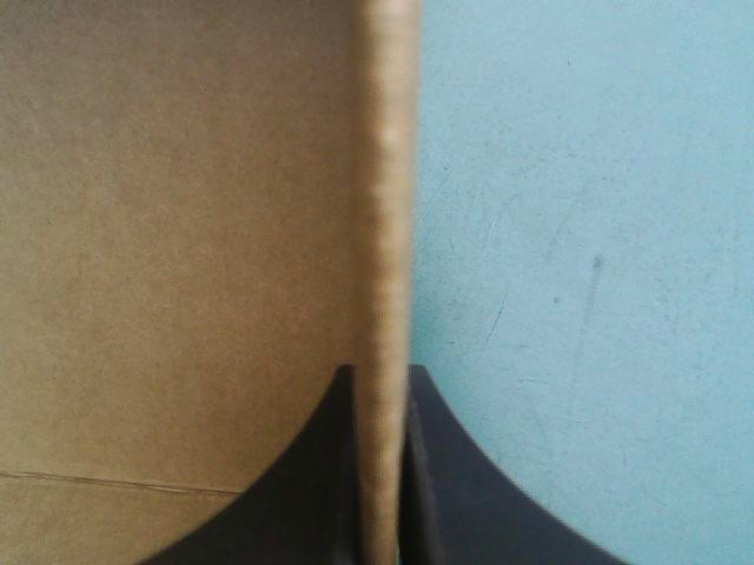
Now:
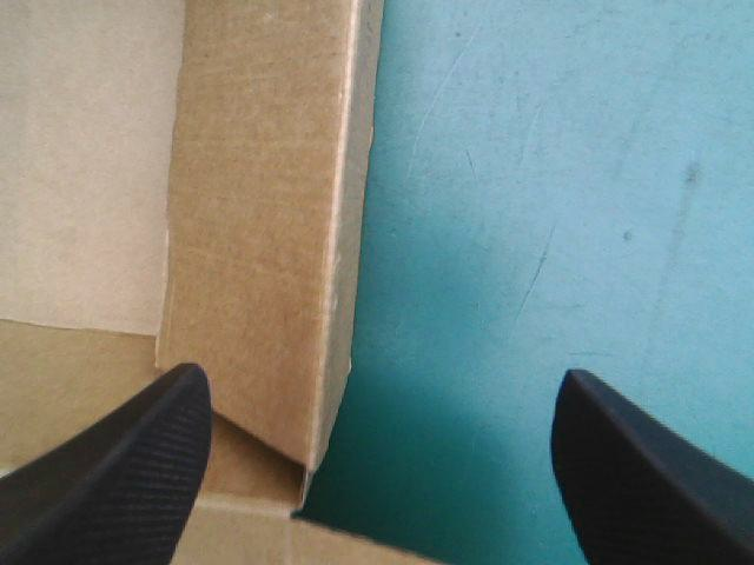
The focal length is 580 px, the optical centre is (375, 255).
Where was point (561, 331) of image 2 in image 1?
[512, 363]
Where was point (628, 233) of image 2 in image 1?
[557, 298]
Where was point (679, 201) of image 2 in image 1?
[590, 279]
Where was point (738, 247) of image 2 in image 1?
[631, 311]
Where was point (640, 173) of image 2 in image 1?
[563, 259]
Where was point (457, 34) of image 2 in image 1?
[446, 168]
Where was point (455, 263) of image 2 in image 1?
[440, 312]
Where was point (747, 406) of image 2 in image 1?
[646, 426]
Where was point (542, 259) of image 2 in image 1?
[499, 312]
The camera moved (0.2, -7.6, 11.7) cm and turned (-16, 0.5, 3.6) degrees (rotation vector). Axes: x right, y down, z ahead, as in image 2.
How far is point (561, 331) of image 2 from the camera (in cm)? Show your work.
Same point in image 1: (512, 363)
Lens distortion: small
With the camera's turn undone = (512, 363) rotated by (16, -0.5, -3.6) degrees = (507, 191)
Disparity in y = 191 - 331 = -140 px
Pixels from centre = 191 - 255 = -64 px
Depth = (focal length * move down - pixels from centre * move ahead) / disparity = (580 * (-7.6) - (-64) * 11.7) / (-140) = (-4408 - (-748.8)) / (-140) = -3659.2 / (-140) = 26.1 cm
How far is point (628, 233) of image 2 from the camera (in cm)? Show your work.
Same point in image 1: (557, 298)
Lens distortion: small
With the camera's turn undone = (557, 298) rotated by (16, -0.5, -3.6) degrees = (552, 123)
Disparity in y = 123 - 233 = -110 px
Pixels from centre = 123 - 255 = -132 px
Depth = (focal length * move down - pixels from centre * move ahead) / disparity = (580 * (-7.6) - (-132) * 11.7) / (-110) = (-4408 - (-1544.4)) / (-110) = -2863.6 / (-110) = 26.0 cm
